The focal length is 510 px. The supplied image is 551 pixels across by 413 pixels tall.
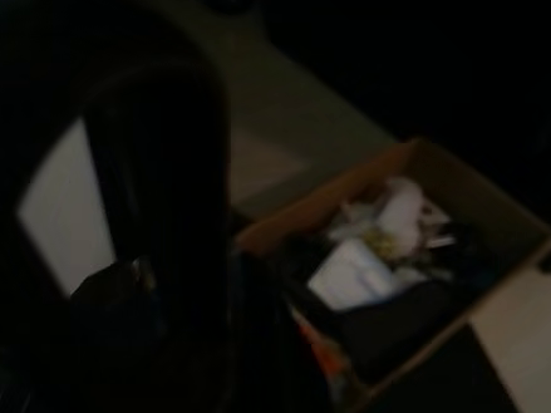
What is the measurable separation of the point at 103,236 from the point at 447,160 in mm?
590

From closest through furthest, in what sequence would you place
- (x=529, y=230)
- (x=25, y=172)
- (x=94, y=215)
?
(x=25, y=172)
(x=94, y=215)
(x=529, y=230)

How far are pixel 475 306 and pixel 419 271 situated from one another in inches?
5.45

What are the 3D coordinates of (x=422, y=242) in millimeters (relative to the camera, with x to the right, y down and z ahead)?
(239, 59, 865)

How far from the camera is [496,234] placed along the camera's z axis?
0.880 m

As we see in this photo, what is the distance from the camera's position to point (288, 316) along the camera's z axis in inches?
3.19

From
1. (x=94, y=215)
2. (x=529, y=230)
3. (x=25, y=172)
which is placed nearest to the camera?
(x=25, y=172)

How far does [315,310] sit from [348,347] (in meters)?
0.069

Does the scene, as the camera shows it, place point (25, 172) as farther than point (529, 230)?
No

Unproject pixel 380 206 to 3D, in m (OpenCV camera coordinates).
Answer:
(0.174, -0.001, 0.868)

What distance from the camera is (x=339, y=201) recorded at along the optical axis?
2.923 ft

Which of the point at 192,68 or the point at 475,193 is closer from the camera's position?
the point at 192,68

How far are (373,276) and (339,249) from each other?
0.062m

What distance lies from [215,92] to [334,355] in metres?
0.647

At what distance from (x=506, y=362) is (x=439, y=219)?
0.814ft

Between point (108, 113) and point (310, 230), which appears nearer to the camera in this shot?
point (108, 113)

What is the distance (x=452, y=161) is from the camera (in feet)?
2.945

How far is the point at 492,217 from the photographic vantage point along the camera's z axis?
87.8 centimetres

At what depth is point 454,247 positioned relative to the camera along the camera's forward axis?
0.878m

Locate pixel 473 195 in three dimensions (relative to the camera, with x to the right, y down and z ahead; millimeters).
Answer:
(331, -20, 889)

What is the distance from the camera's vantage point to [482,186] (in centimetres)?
87.3

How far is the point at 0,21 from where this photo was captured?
0.042m

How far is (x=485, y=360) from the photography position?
84.8 centimetres
